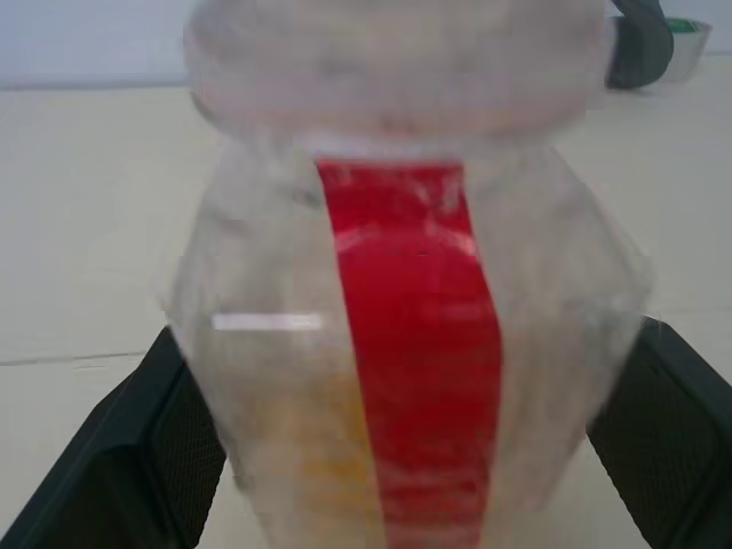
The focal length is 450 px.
Query: In this picture, how far from the camera is point x=633, y=503? Answer in cm.
Result: approximately 7.2 cm
Query: what is distance of point x=671, y=367 to the camera
Answer in cm.
Result: approximately 6.8 cm
Query: what is distance between point x=612, y=446 and point x=633, y=503
Answer in cm.
Result: approximately 0.9 cm
Query: Camera-to-point x=665, y=327 range? Answer in cm.
Result: approximately 7.6 cm
